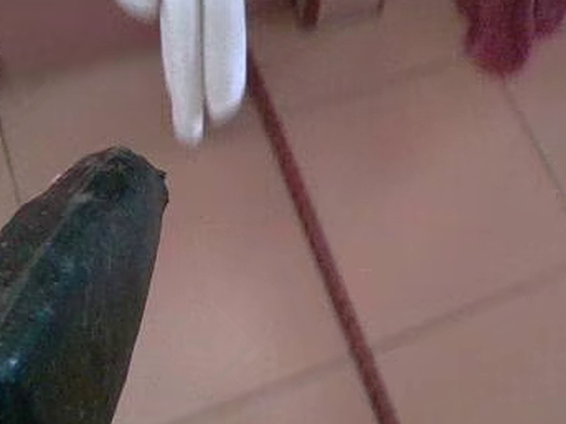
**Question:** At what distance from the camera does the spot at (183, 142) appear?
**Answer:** 817 millimeters.

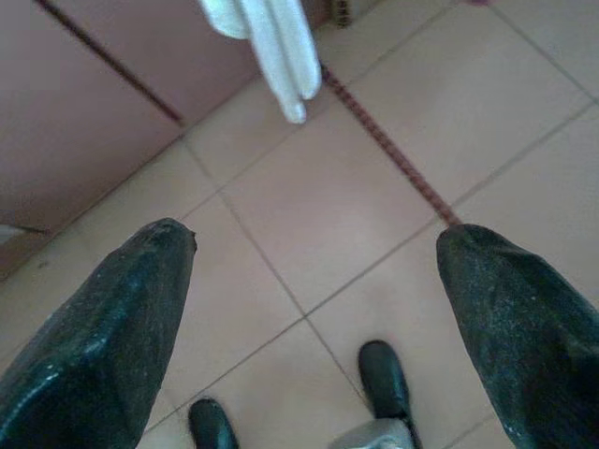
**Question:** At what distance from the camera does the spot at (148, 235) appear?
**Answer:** 84 millimeters.

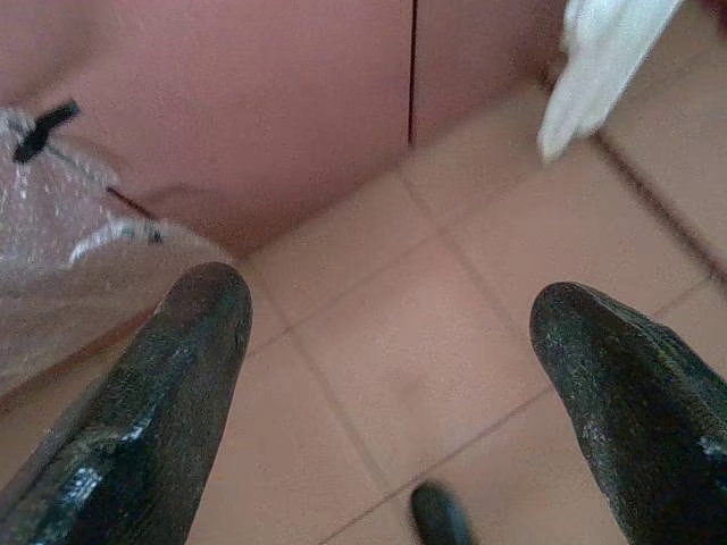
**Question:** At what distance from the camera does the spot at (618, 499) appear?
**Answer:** 72 millimeters.

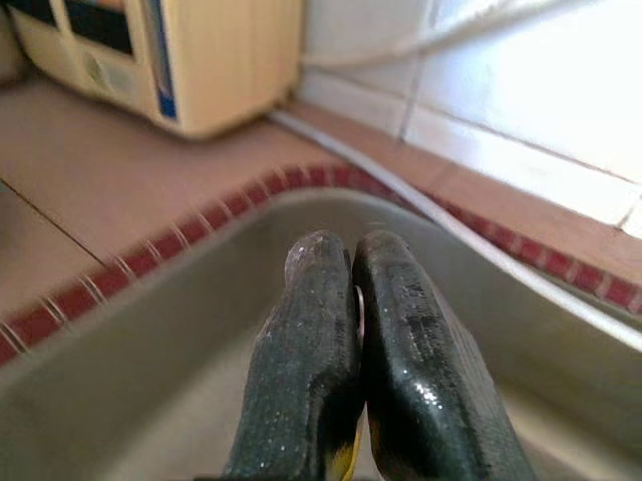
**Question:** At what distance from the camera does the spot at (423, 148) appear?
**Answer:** 371 millimeters.

